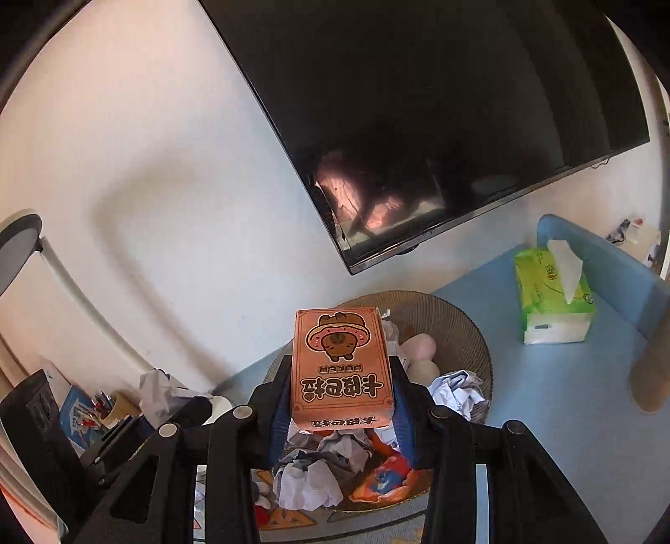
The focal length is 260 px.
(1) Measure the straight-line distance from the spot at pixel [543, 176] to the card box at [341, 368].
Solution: 0.326 m.
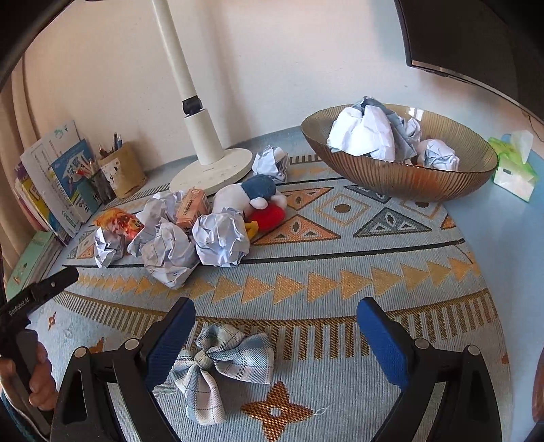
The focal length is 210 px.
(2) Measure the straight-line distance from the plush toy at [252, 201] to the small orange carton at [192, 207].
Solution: 0.063 m.
